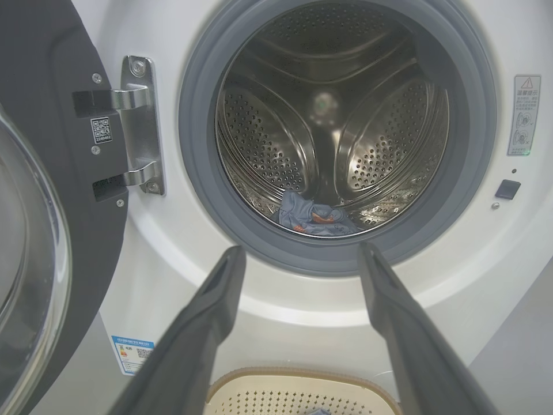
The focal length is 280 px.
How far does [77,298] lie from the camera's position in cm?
26.5

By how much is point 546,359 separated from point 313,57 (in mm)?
863

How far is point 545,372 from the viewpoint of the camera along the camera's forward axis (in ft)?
1.863

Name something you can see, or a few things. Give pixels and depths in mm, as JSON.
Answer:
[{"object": "drum", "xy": [390, 143], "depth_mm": 584}, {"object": "clothes", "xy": [314, 219], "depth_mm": 487}, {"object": "door", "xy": [85, 35], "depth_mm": 204}, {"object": "basket", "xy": [252, 383], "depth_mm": 423}]

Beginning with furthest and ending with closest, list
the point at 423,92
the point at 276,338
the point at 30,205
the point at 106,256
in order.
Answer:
the point at 423,92, the point at 276,338, the point at 106,256, the point at 30,205

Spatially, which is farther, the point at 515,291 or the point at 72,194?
the point at 515,291

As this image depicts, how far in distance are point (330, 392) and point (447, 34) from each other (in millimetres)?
472

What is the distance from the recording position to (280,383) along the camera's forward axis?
423mm

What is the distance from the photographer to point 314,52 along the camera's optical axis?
1.661 feet

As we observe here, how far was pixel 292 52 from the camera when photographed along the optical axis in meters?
0.509

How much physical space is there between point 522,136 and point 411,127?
32.7cm

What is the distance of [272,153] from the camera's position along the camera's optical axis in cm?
61.7

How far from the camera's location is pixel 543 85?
22.4 centimetres

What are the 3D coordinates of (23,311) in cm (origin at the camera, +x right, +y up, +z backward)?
(-18.1, -7.5, -21.8)

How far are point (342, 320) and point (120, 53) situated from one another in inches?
15.52

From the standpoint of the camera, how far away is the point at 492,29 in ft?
0.686

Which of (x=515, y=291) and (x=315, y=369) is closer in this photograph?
(x=515, y=291)

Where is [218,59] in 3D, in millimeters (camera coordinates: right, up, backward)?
(-50, 128, -249)
